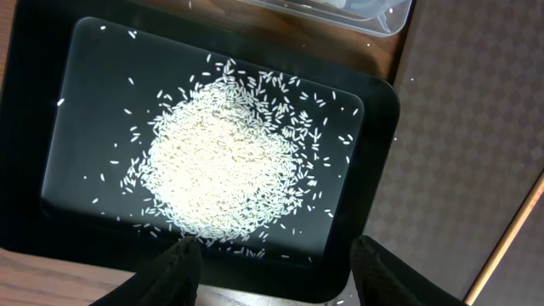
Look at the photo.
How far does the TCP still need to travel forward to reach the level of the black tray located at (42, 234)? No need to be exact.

4 inches

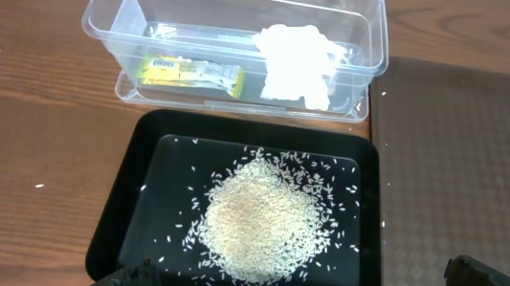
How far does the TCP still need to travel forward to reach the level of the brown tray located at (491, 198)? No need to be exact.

10 inches

